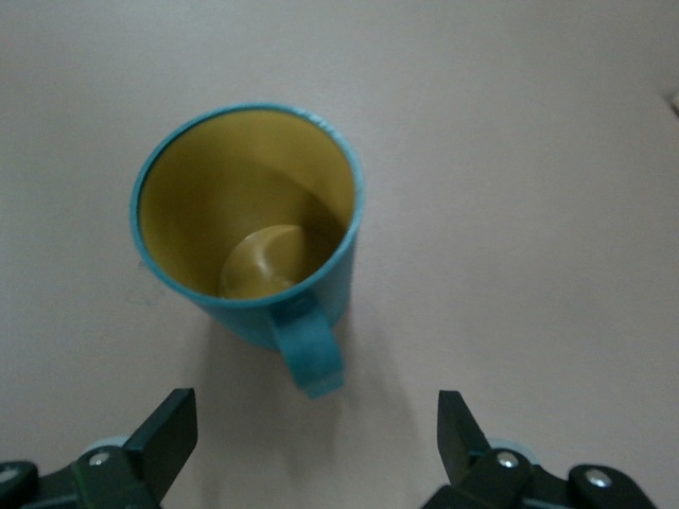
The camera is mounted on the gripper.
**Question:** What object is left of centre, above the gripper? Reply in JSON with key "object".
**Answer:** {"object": "mug"}

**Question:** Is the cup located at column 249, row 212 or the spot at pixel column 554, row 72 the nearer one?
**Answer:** Closer: the cup located at column 249, row 212

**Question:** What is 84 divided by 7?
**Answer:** 12

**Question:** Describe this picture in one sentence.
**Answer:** A blue mug with a yellow inside stands on a plain, pale surface, with two black gripper fingers at the bottom of the view.

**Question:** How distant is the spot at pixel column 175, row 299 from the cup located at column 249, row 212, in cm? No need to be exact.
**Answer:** Roughly 7 cm in a straight line.

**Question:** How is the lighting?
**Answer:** Dim and soft

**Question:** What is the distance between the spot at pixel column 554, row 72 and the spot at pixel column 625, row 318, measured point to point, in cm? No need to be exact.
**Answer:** Roughly 19 cm.

